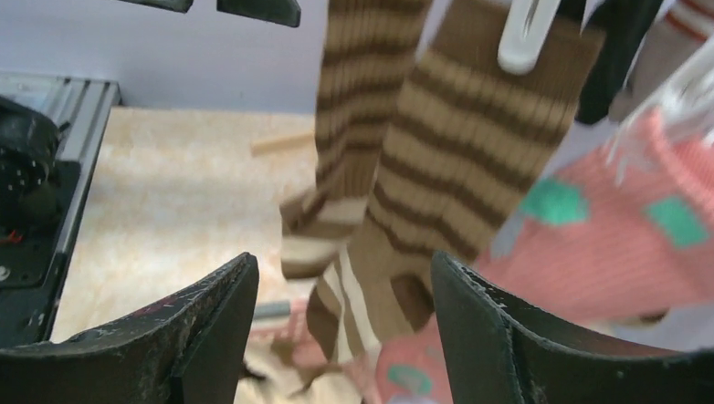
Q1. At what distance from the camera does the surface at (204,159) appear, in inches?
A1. 24.2

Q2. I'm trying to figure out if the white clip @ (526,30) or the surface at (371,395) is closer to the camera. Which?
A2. white clip @ (526,30)

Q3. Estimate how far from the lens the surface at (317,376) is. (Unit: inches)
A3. 15.9

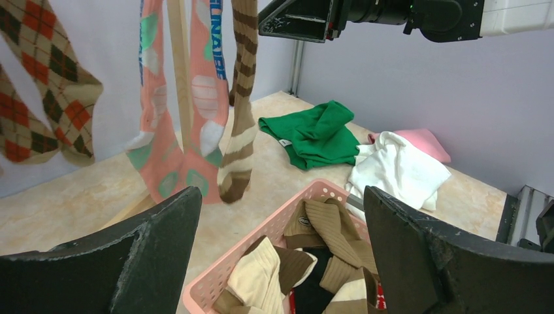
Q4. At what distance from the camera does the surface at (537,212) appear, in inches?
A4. 24.1

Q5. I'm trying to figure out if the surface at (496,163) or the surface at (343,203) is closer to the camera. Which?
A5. surface at (343,203)

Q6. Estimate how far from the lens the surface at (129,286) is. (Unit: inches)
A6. 3.1

